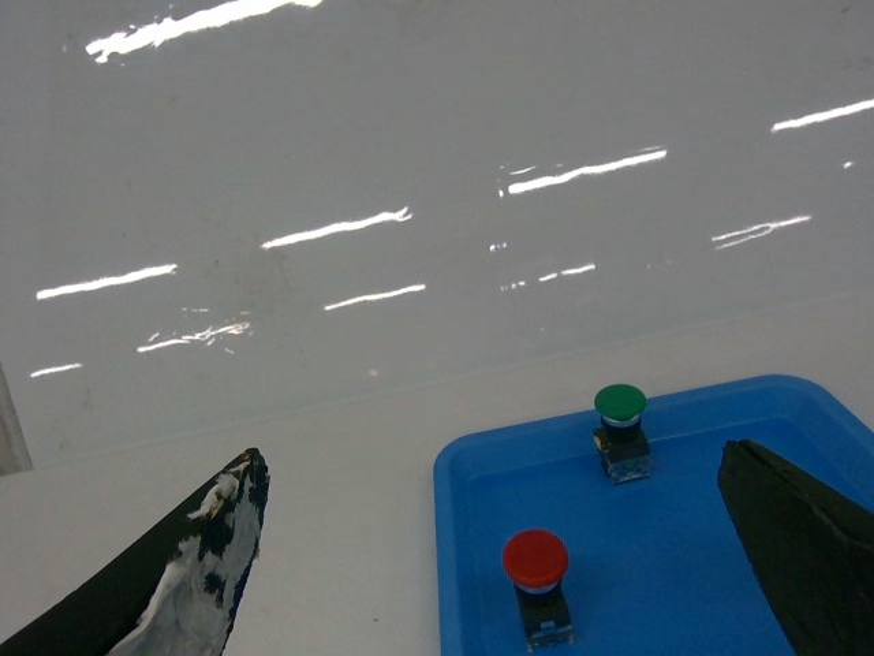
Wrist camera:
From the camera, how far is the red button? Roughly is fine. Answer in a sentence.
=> That's 32 centimetres.
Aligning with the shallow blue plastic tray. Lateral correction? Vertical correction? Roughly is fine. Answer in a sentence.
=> The offset is 14 centimetres right and 26 centimetres down.
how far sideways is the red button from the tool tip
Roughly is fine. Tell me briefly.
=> Something like 4 centimetres right.
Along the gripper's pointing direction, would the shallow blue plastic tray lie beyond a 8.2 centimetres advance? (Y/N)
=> Y.
